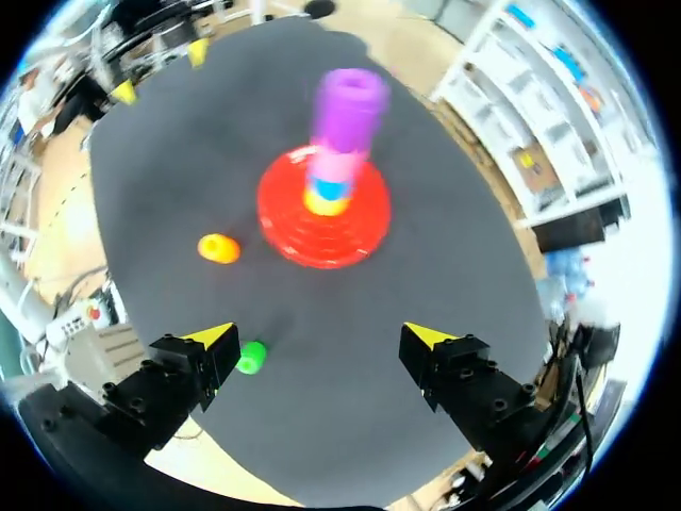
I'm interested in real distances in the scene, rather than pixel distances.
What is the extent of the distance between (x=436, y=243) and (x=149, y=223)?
44.7 centimetres

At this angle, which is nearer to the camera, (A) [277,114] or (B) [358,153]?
(B) [358,153]

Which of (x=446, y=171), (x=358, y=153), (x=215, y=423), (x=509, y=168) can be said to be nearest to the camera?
(x=358, y=153)

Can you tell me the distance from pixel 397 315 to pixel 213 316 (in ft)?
0.819

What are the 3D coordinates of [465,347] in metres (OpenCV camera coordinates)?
(0.050, 0.036, 0.064)

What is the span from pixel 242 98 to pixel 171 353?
41.0cm

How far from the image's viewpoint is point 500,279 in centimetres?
31.0

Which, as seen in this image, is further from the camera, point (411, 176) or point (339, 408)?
point (411, 176)

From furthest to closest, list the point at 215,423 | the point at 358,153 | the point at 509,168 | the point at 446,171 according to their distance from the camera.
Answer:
the point at 509,168 > the point at 446,171 > the point at 215,423 > the point at 358,153

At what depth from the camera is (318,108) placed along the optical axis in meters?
0.323

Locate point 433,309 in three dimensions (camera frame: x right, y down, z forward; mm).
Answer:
(153, 87, 293)

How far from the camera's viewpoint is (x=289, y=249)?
0.875ft

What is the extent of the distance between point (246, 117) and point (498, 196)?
5.118 ft

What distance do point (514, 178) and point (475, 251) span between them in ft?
4.138

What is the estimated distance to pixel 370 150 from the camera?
0.320 m

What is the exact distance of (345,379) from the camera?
0.876 feet

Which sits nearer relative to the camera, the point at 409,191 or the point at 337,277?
the point at 337,277

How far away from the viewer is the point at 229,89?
0.315 metres

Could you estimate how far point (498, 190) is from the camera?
46.49 inches

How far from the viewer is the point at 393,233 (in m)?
0.304

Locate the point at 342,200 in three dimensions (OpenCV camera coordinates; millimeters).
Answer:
(15, -52, 239)

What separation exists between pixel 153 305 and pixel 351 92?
14.19 inches

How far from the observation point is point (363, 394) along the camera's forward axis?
265 mm
